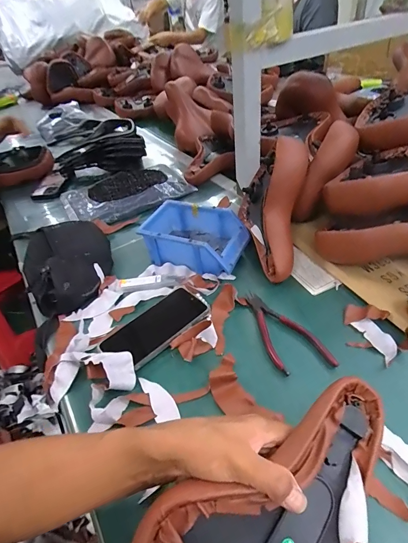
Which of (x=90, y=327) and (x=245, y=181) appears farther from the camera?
(x=245, y=181)

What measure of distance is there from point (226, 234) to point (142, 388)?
13.08 inches

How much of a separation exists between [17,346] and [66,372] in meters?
1.024

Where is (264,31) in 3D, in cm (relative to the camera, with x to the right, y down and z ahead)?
(11.0, -43.6, 60.4)

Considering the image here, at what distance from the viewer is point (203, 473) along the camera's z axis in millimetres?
245

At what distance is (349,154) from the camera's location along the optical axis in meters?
0.595

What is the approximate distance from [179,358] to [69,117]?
1372 mm

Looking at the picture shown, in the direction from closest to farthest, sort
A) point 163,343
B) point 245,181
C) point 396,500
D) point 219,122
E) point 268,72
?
point 396,500
point 163,343
point 245,181
point 219,122
point 268,72

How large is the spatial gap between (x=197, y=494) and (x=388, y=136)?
65.4 centimetres

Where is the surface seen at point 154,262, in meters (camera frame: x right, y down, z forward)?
(-0.095, -0.018, 0.638)

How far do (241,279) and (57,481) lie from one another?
0.401m

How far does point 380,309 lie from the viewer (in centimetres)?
48.5

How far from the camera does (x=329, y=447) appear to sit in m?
0.266

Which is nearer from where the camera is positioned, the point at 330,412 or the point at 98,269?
the point at 330,412

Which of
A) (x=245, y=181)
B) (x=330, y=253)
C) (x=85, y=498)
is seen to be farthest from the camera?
(x=245, y=181)

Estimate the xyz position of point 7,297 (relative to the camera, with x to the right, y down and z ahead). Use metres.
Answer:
(-0.974, 0.130, 1.655)

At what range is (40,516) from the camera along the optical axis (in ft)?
0.888

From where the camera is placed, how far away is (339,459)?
266mm

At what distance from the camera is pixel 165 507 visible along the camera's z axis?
0.232 m

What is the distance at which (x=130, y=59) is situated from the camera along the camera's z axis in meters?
2.313

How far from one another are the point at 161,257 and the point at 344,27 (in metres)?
0.624

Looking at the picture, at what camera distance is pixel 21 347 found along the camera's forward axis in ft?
4.317

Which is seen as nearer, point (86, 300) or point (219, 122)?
point (86, 300)
